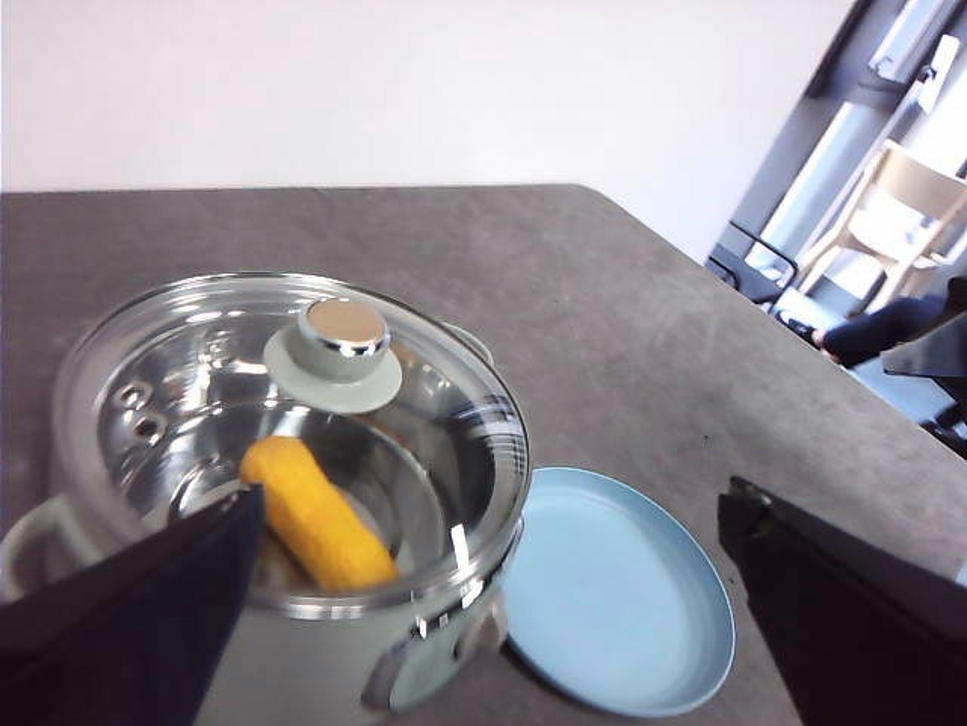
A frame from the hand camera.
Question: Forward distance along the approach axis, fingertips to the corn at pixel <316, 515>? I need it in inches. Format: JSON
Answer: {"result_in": 7.9}

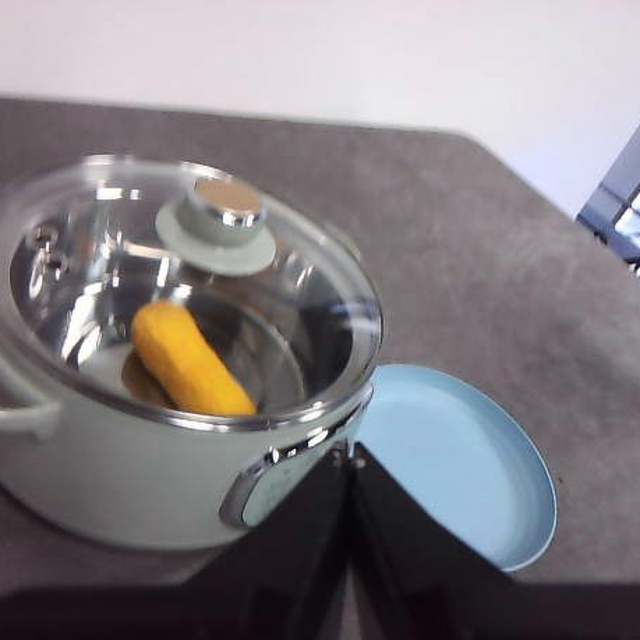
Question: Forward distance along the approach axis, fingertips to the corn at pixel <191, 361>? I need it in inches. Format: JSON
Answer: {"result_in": 9.9}

